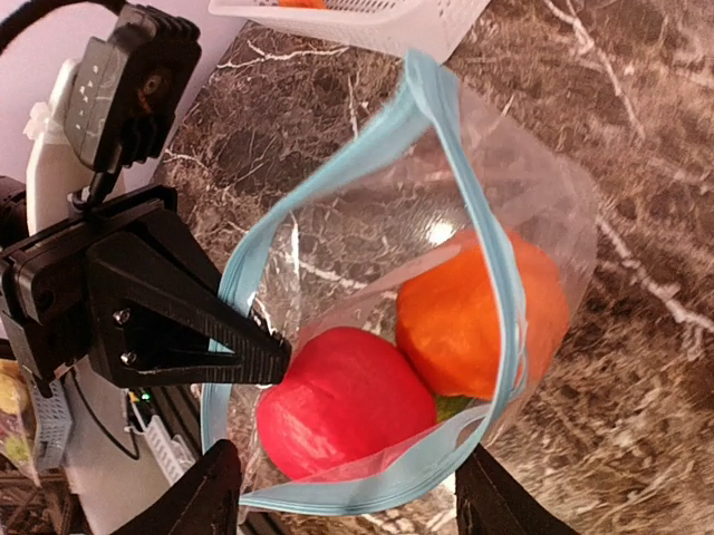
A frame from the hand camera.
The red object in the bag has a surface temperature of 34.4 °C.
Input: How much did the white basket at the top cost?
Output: Can't tell from the photo
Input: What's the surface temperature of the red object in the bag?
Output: 34.4 °C
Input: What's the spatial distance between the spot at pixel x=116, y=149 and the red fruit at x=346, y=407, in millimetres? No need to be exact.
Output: About 120 mm
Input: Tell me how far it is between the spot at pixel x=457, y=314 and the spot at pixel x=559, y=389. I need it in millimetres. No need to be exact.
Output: About 123 mm
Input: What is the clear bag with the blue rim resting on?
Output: A brown marble-patterned surface
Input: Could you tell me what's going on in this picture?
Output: A black robot arm with a gripper is at the blue rim of a clear bag that holds a red and an orange fruit-like object. The bag lies on a brown, marble-patterned surface with pale veins. Part of a white basket shows at the top, and there is some clutter at the lower left.
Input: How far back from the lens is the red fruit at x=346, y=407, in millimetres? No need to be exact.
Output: About 136 mm
